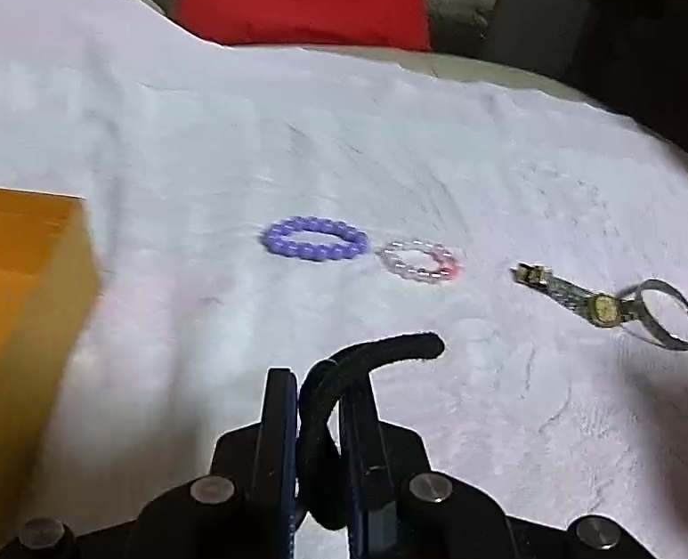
I'd like the distance from the camera to the point at (569, 28).
Answer:
Approx. 103.5cm.
Report the depth value at the point at (327, 242).
Answer:
Approx. 34.5cm.
Judging by depth only, is the point at (629, 455) nearer to the viewer than the point at (177, 37)?
Answer:
Yes.
the depth at the point at (609, 204)?
Answer:
Approx. 44.3cm.
